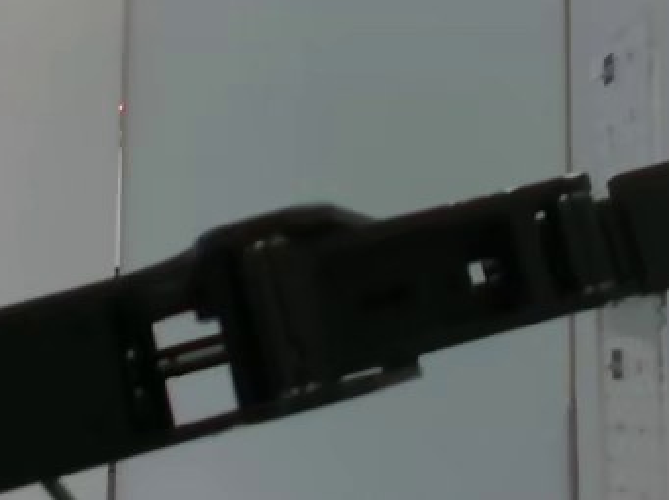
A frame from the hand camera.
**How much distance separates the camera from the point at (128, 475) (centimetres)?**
About 82.9cm from the camera.

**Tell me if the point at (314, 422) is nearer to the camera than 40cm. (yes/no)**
No.

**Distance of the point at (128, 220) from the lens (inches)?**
Approximately 33.3in.

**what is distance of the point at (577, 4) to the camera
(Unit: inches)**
Somewhere near 21.8in.

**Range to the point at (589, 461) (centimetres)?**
Its depth is about 53.3cm.

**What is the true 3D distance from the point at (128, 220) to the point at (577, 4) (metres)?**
0.403m or so.

